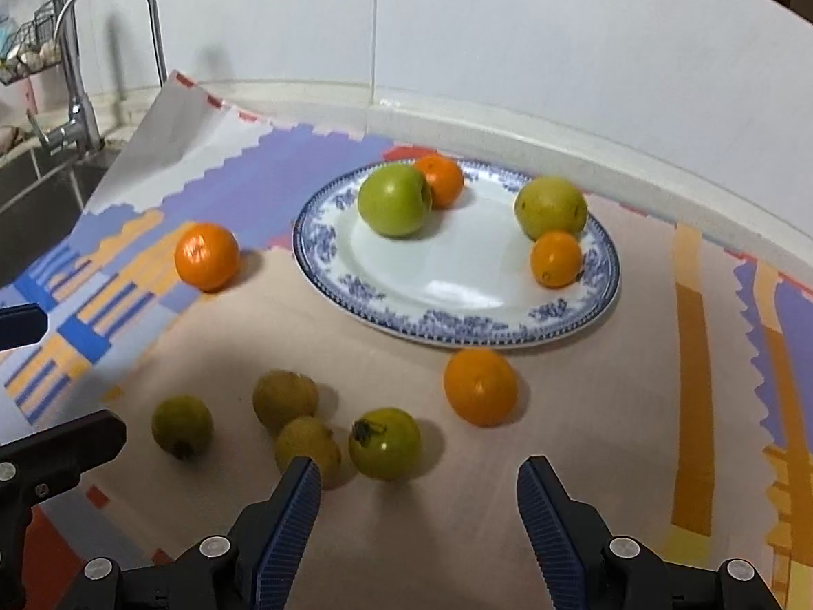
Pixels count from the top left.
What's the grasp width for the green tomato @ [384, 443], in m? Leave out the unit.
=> 0.03
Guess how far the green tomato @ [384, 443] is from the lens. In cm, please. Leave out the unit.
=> 15
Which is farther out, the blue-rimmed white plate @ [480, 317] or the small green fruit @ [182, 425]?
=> blue-rimmed white plate
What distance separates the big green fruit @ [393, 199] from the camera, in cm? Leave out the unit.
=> 25
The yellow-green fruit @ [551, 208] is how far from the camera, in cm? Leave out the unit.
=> 25
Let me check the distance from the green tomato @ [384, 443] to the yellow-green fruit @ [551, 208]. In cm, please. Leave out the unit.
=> 19
